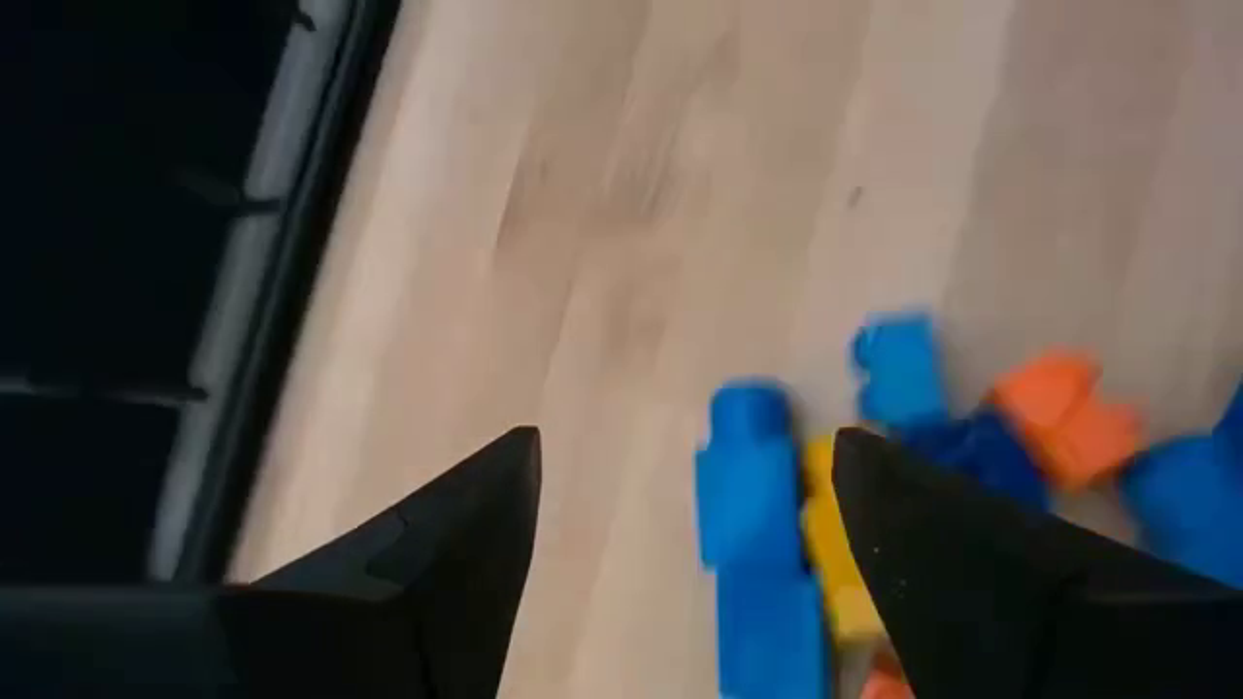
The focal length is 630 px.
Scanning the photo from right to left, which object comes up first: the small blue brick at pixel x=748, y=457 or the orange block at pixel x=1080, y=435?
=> the orange block
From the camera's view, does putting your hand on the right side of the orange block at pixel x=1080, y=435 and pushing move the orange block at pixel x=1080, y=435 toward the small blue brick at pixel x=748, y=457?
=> yes
